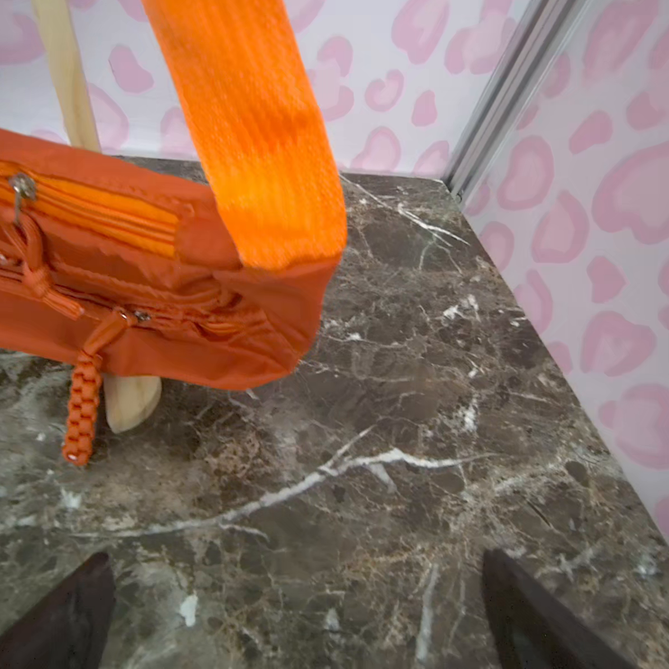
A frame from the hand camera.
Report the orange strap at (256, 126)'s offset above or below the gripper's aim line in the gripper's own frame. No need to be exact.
9 centimeters up
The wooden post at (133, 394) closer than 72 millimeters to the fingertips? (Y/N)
N
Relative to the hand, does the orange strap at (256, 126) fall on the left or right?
left
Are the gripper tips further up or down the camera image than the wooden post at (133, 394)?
down
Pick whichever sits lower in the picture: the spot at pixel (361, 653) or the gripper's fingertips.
the spot at pixel (361, 653)
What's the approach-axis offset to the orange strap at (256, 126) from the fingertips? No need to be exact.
5 centimeters
